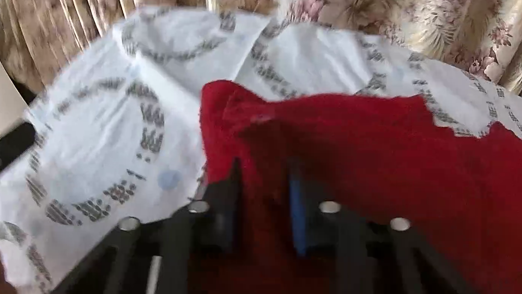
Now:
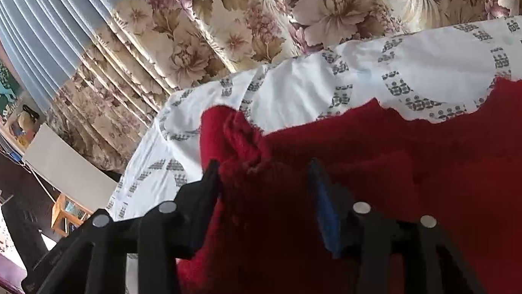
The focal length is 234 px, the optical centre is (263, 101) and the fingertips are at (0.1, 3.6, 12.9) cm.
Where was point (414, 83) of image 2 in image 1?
[440, 98]
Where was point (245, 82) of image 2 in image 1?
[256, 25]
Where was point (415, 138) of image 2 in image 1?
[442, 142]
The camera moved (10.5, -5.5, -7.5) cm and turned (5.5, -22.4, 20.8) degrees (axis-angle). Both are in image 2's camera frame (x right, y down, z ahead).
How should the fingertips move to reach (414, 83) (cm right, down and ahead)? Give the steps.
In image 1: (440, 98)
Lens distortion: too large to triangulate
Depth ≈ 20.2 cm
Right of the camera ≈ 15.4 cm
Down from the camera ≈ -1.9 cm
From the fingertips = (right, down, depth) - fingertips = (15.4, -1.9, 20.2) - (0.1, 3.6, 12.9) = (15.3, -5.5, 7.3) cm
Would closing now pinch that exact spot? no
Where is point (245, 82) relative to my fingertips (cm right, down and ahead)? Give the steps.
In image 1: (256, 25)
Lens distortion: small
Corrected for the turn = (256, 25) rotated by (-5.5, 22.4, -20.8) degrees = (324, 37)
Disparity in x = 324 - 245 = 79 px
Pixels from centre = 324 - 263 = 61 px
Depth = (focal length × move right - pixels from centre × move ahead) / disparity = (234 × 10.5 - 61 × (-7.5)) / 79 = (2457 - (-457.5)) / 79 = 2914.5 / 79 = 36.9 cm
Right of the camera = (x - centre x) × depth / focal length = (245 - 263) × 36.9 / 234 = -2.8 cm
Down from the camera = (y - centre y) × depth / focal length = (82 - 101) × 36.9 / 234 = -3.0 cm
From the fingertips = (right, down, depth) - fingertips = (-2.8, -3.0, 36.9) - (0.1, 3.6, 12.9) = (-2.9, -6.6, 24.0) cm
Would closing now pinch that exact spot? no
